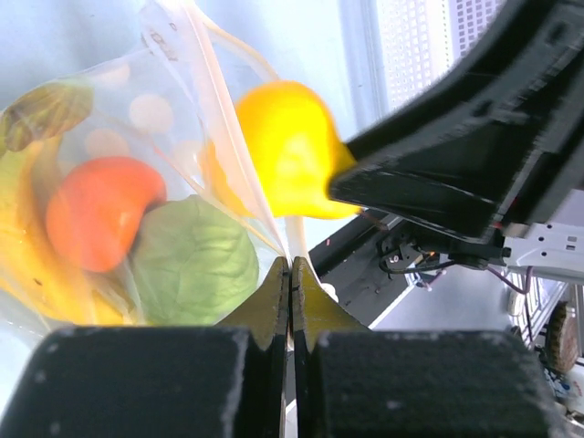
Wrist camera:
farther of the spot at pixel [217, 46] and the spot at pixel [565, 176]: the spot at pixel [217, 46]
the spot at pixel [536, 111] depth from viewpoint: 14 cm
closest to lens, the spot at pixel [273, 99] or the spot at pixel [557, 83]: the spot at pixel [557, 83]
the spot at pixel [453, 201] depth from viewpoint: 18 cm
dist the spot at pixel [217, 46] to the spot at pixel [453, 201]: 30 cm
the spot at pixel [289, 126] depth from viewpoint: 17 cm
